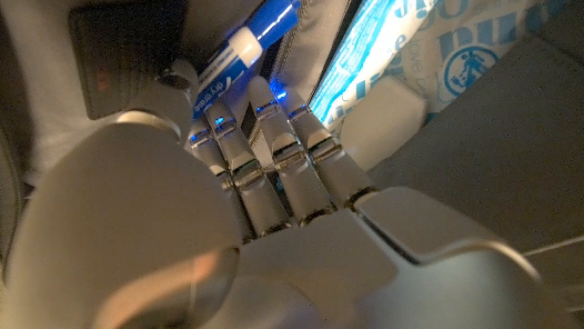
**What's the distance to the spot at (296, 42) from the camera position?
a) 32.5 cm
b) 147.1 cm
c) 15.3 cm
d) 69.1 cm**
c) 15.3 cm

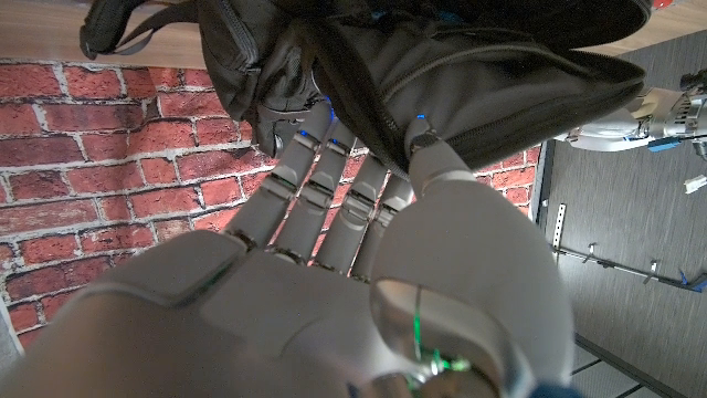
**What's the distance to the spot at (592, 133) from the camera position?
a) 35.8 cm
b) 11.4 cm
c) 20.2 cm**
a) 35.8 cm

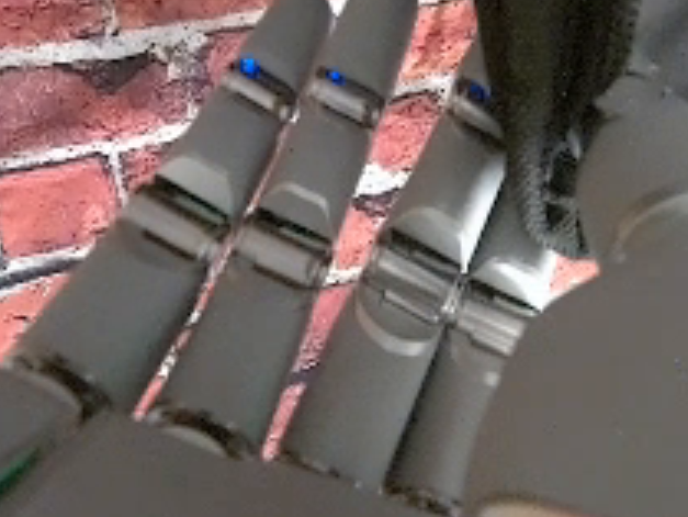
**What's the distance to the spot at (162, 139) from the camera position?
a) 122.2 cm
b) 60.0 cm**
b) 60.0 cm

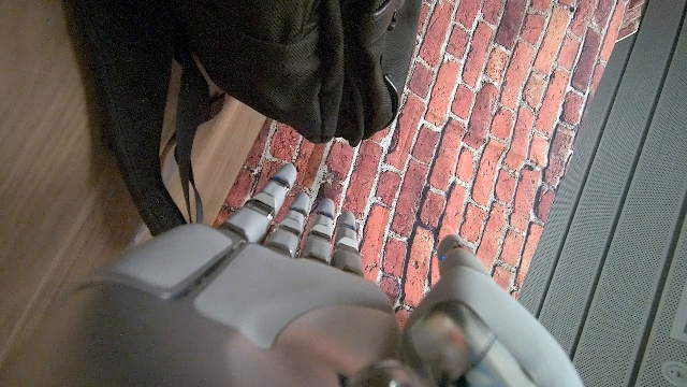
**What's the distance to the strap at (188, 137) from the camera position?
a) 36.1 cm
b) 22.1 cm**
b) 22.1 cm

